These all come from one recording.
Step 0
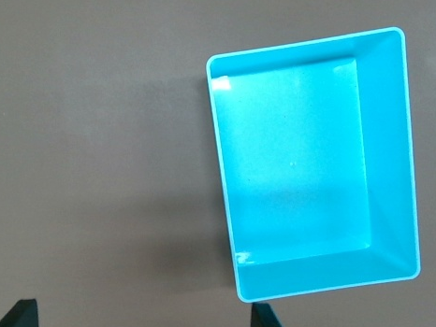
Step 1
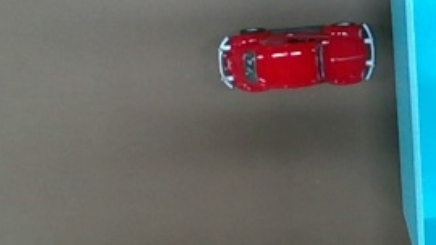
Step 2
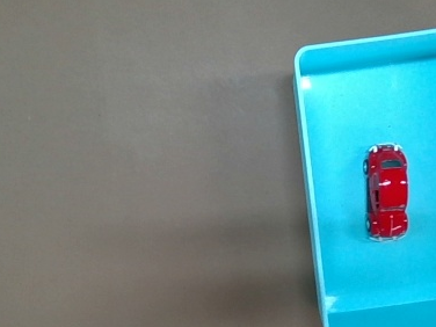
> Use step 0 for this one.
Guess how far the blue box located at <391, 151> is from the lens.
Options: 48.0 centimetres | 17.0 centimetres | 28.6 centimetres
48.0 centimetres
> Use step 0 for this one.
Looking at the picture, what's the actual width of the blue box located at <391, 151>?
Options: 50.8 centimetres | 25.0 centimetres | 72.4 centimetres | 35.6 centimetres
25.0 centimetres
